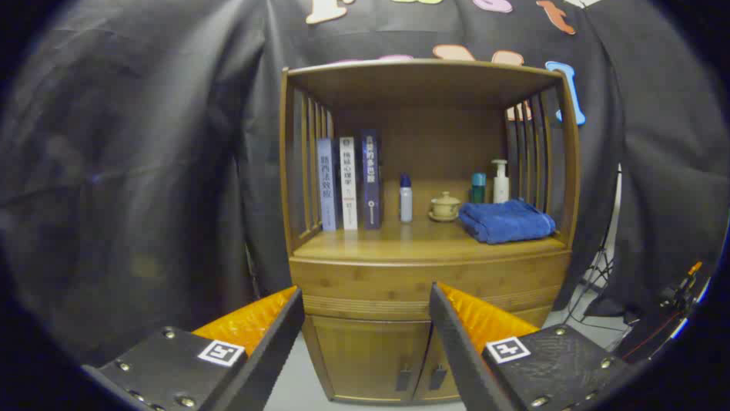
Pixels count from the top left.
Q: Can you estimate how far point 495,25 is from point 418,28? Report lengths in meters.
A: ~0.309m
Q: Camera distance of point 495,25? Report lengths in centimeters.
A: Roughly 60.4cm.
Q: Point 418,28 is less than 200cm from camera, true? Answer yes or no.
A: Yes
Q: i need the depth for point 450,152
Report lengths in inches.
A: Point 450,152 sits about 28.3in away.
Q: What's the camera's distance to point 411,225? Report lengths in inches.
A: The depth is 25.2in.
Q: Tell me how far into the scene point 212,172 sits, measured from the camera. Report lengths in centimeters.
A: That's 65.3cm.
